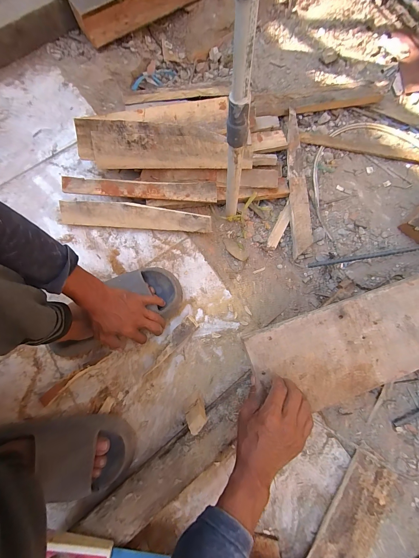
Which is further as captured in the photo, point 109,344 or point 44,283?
point 109,344

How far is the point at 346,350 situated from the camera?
1.449ft

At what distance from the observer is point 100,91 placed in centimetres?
73.7

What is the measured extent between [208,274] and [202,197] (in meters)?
0.178

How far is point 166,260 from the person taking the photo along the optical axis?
574mm

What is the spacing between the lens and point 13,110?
28.47 inches

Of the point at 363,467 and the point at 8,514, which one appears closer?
the point at 8,514

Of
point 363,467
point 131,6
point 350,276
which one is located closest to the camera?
point 363,467

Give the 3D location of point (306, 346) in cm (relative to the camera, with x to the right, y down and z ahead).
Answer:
(17.0, 11.8, 43.6)

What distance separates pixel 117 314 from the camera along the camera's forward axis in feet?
1.426

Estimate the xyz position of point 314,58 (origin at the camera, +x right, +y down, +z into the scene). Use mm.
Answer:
(351, -736, 833)

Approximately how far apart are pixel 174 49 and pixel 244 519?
1.182 meters

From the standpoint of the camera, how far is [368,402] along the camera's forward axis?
498 mm

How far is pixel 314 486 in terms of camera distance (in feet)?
1.485

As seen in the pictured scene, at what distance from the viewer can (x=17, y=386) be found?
1.693ft

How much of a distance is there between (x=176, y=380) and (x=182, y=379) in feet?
0.043

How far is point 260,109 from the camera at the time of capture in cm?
71.7

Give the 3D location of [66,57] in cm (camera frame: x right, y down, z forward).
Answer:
(-44.4, -68.5, 77.3)

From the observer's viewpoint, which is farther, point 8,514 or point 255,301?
point 255,301

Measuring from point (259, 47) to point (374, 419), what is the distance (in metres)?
1.141

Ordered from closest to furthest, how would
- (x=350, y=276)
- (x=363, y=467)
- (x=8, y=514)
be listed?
1. (x=8, y=514)
2. (x=363, y=467)
3. (x=350, y=276)

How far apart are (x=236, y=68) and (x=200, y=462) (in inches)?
22.72

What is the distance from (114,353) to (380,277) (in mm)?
650
